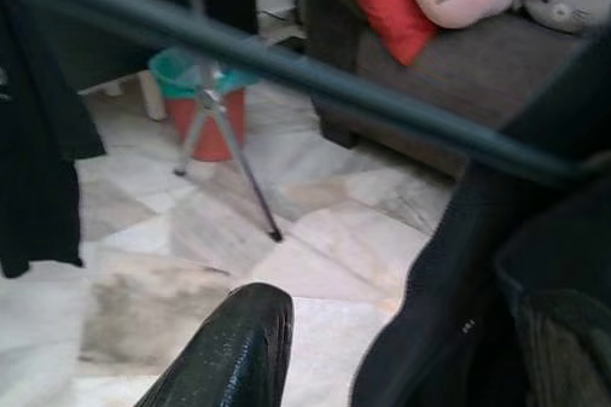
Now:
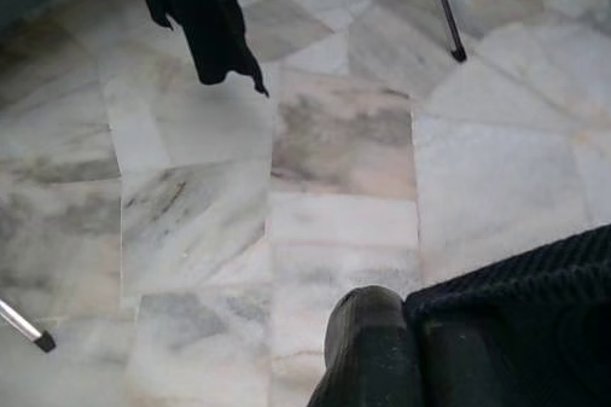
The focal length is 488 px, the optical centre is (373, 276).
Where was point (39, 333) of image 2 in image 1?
out of view
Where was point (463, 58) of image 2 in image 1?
[279, 239]
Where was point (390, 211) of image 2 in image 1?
hidden
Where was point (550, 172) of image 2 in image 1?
[362, 338]
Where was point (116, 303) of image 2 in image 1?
out of view
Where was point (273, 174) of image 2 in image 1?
[81, 358]
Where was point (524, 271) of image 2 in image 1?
on the gripper
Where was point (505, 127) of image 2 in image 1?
[320, 299]
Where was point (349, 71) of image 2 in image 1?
[171, 251]
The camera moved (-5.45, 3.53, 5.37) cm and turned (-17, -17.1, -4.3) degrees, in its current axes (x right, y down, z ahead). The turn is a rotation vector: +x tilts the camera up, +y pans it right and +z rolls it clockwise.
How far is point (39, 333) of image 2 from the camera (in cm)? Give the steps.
Same point in image 1: out of view, so can't triangulate
Depth by eye ≈ 83.6 cm
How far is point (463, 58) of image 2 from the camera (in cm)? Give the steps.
Same point in image 1: (279, 239)
Lens distortion: small
Corrected for the turn = (279, 239) rotated by (17, 17.1, 4.3) degrees = (435, 84)
Shift in x = 435 - 463 = -28 px
Pixels from centre = 435 - 373 = 62 px
Depth = (focal length × move right - pixels from centre × move ahead) / shift = (488 × (-5.45) - 62 × 5.37) / (-28) = (-2659.6 - 332.94) / (-28) = -2992.54 / (-28) = 106.9 cm
